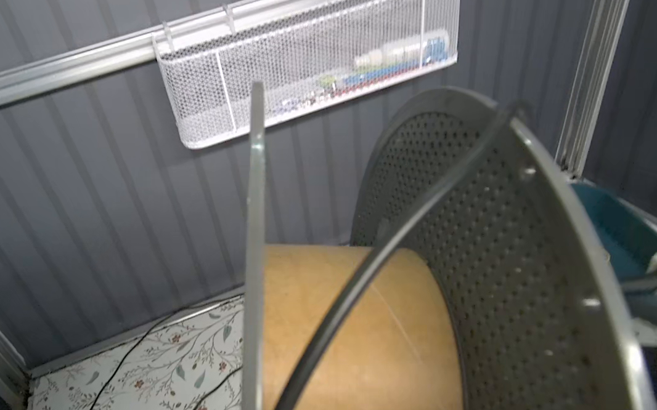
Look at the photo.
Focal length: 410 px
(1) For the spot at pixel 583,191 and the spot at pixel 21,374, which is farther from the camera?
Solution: The spot at pixel 583,191
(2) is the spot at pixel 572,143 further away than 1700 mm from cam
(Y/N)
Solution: N
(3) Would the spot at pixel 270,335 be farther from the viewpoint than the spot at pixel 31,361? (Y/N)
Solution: N
